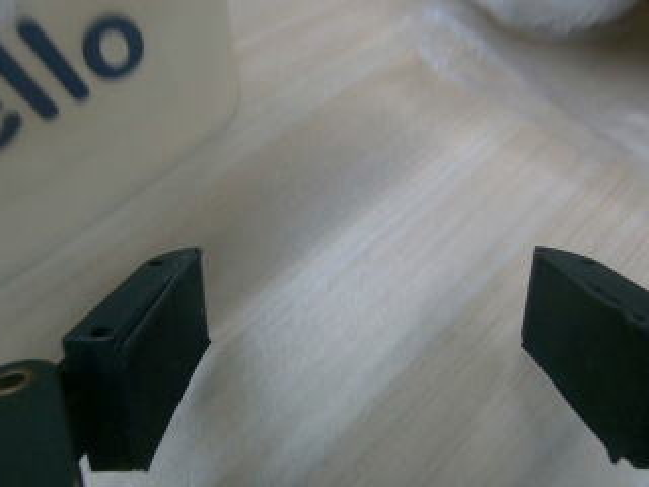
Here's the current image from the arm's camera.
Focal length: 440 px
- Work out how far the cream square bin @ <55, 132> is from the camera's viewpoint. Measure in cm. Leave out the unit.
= 10.3
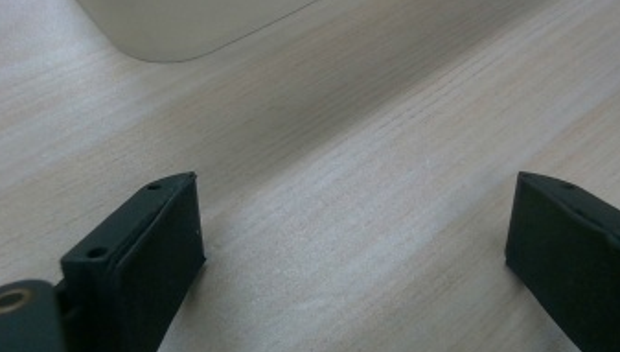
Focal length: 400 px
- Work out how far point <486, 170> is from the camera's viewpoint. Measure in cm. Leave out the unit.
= 11.6
